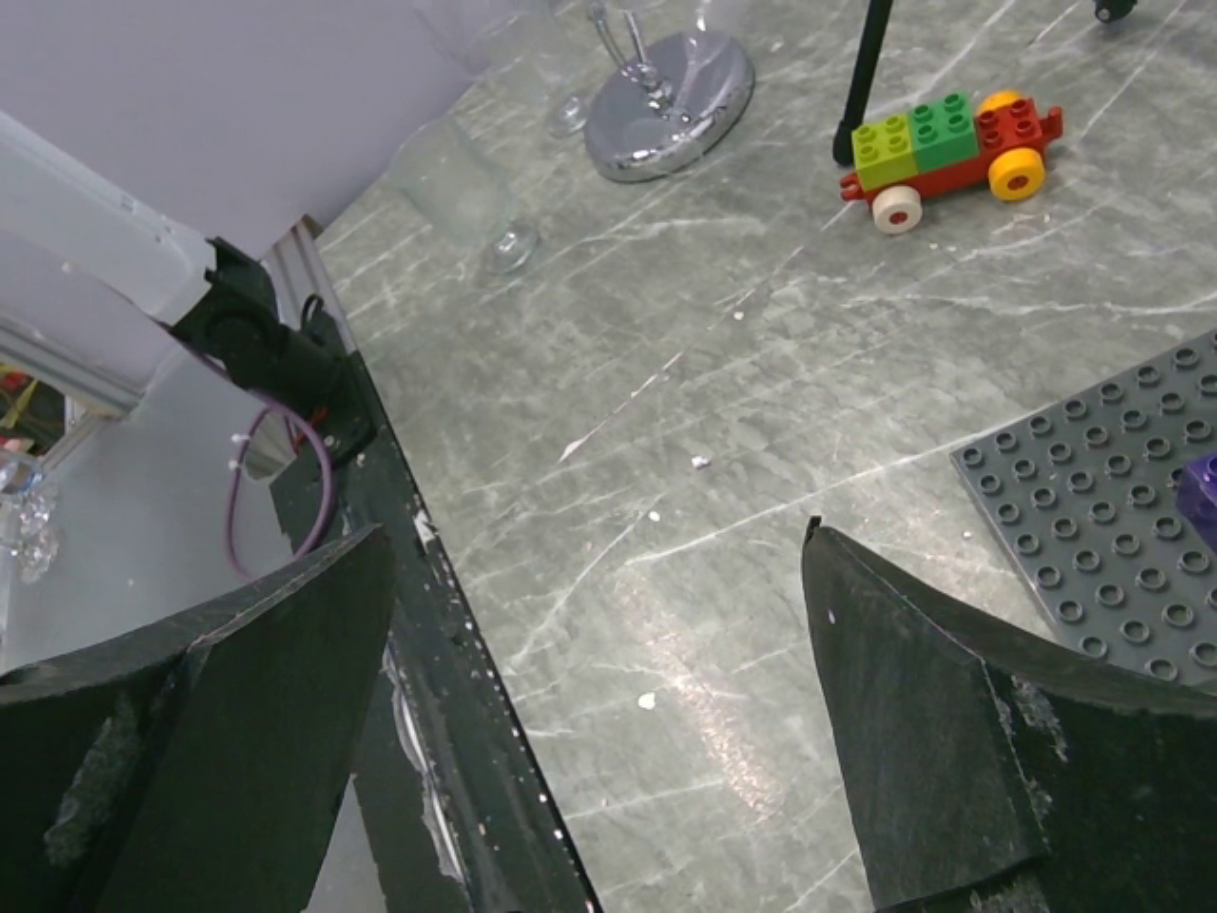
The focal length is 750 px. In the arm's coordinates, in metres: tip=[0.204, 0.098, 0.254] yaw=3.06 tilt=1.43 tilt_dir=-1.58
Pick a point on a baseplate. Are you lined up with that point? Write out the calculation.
Baseplate: pixel (1075, 485)
Where the gripper would land if it went straight down: (873, 742)
Offset right in the image ~ 0.107 m
Offset up in the image ~ 0.094 m
Image right, in the arm's axes = (cos(yaw), sin(yaw)) = (cos(3.06), sin(3.06)) = (-0.997, 0.082)
Image up, in the arm's axes = (-sin(yaw), cos(yaw)) = (-0.082, -0.997)
Move = offset right * image right + offset up * image up = 0.107 * (-0.997, 0.082) + 0.094 * (-0.082, -0.997) = (-0.114, -0.085) m
Goal = tip + move = (0.204, 0.098) + (-0.114, -0.085) = (0.090, 0.013) m
Distance to move = sqrt((-0.114)**2 + (-0.085)**2) = 0.142 m
Lined up (within 0.02 m)? 0.142 >= 0.02, so no
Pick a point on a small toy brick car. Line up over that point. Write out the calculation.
Small toy brick car: pixel (923, 153)
Where the gripper would land if it went straight down: (873, 742)
Offset right in the image ~ 0.086 m
Offset up in the image ~ 0.297 m
Image right, in the arm's axes = (cos(yaw), sin(yaw)) = (cos(3.06), sin(3.06)) = (-0.997, 0.082)
Image up, in the arm's axes = (-sin(yaw), cos(yaw)) = (-0.082, -0.997)
Move = offset right * image right + offset up * image up = 0.086 * (-0.997, 0.082) + 0.297 * (-0.082, -0.997) = (-0.110, -0.289) m
Goal = tip + move = (0.204, 0.098) + (-0.110, -0.289) = (0.094, -0.191) m
Distance to move = sqrt((-0.110)**2 + (-0.289)**2) = 0.309 m
Lined up already (within 0.02 m)? 0.309 >= 0.02, so no
